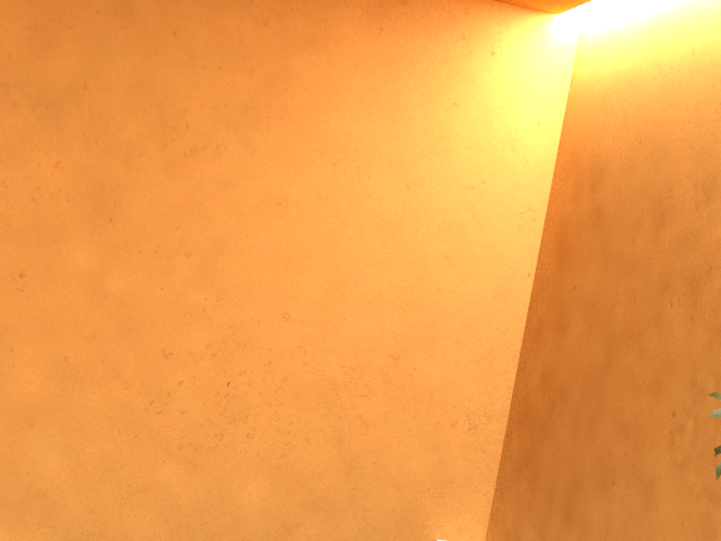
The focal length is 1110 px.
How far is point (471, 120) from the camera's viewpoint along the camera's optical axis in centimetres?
535

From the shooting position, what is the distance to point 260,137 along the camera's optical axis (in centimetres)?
513

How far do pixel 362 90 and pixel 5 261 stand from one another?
1820mm

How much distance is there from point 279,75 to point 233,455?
70.3 inches

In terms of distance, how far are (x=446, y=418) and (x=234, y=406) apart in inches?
40.7

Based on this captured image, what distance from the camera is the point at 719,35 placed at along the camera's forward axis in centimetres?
418

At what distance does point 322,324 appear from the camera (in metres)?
5.25

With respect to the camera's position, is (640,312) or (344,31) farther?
(344,31)

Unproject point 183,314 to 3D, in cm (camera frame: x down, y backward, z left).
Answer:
(21, -510, 82)

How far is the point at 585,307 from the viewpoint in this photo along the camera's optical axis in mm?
4871

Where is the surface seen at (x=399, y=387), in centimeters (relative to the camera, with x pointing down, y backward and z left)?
(56, -535, -19)

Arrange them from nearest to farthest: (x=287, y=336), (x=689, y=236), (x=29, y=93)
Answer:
1. (x=689, y=236)
2. (x=29, y=93)
3. (x=287, y=336)

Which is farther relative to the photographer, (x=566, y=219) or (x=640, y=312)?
(x=566, y=219)

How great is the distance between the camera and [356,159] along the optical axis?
206 inches

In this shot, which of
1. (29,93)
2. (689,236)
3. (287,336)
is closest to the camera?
(689,236)

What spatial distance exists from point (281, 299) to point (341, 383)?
497 millimetres

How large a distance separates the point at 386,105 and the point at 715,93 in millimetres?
1620

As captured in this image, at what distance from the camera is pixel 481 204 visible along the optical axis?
17.7ft

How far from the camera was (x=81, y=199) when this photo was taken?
16.3 feet

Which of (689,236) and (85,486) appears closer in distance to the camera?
(689,236)

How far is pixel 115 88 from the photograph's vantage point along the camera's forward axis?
497 centimetres

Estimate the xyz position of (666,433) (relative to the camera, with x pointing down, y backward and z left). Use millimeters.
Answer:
(585, -4053, -1092)

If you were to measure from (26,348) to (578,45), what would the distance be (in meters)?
2.97
